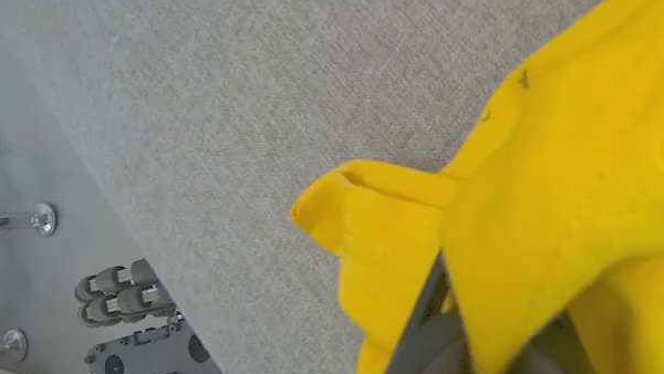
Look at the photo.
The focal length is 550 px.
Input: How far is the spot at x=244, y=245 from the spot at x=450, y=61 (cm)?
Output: My estimate is 9.3 centimetres.
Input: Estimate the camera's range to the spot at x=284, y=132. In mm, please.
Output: About 180 millimetres from the camera.
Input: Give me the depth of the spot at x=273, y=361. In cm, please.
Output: That's 18.5 centimetres.
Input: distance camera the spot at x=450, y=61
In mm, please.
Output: Close to 144 millimetres.
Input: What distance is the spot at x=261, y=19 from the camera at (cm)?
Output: The spot at x=261, y=19 sits about 18.2 centimetres away.
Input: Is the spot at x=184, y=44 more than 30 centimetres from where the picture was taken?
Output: no
